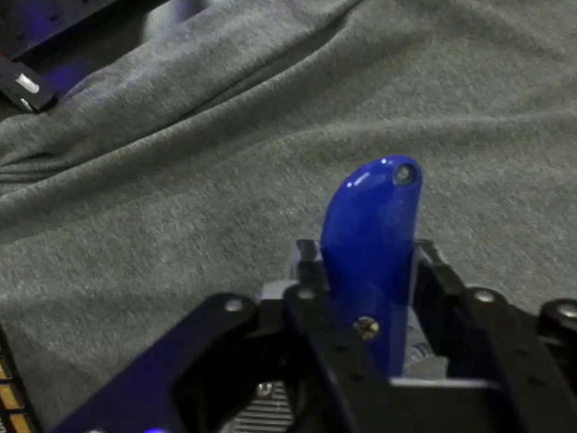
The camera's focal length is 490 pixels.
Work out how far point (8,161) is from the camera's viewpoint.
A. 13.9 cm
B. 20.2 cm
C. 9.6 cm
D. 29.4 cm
D. 29.4 cm
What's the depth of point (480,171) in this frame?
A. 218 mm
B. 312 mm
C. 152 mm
B. 312 mm
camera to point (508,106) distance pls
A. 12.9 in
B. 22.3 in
A. 12.9 in
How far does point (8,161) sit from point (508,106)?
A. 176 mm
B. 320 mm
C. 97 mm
B. 320 mm
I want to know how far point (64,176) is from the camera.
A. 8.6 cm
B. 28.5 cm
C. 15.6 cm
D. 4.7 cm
B. 28.5 cm
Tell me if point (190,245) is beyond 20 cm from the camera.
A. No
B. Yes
B. Yes
